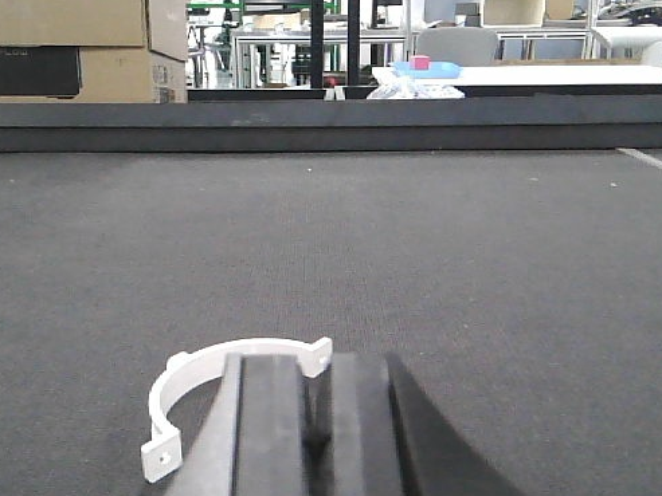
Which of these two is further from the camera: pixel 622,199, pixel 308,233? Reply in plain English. Pixel 622,199 is further.
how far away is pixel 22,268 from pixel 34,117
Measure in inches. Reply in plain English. Straight line: 18.9 in.
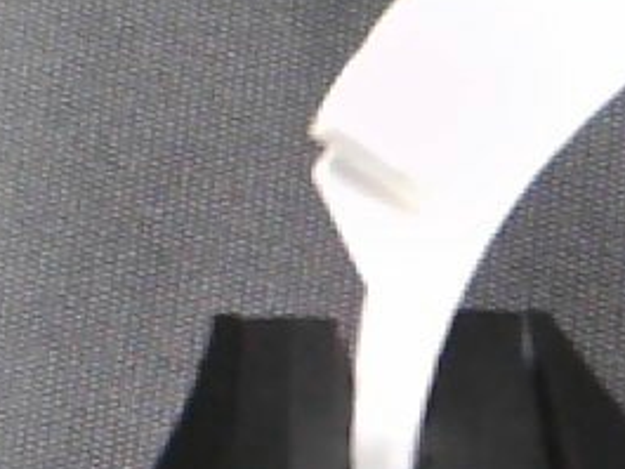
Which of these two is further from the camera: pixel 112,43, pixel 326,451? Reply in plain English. Pixel 112,43 is further.
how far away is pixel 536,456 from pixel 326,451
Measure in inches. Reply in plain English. Straight line: 0.7 in.
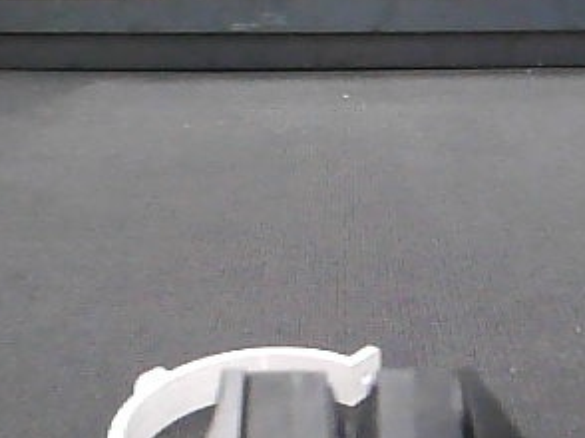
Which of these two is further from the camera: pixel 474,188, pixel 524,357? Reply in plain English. Pixel 474,188 is further.
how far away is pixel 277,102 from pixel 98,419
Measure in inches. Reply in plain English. Straight line: 20.4 in.
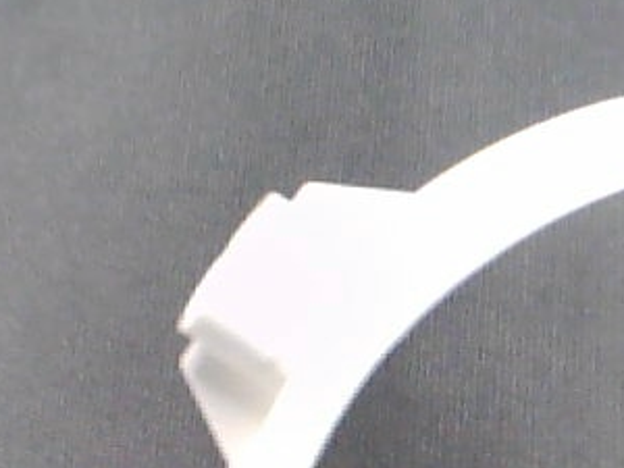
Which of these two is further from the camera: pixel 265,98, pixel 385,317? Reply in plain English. Pixel 265,98 is further.
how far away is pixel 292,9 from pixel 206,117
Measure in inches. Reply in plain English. Straight line: 2.0 in.
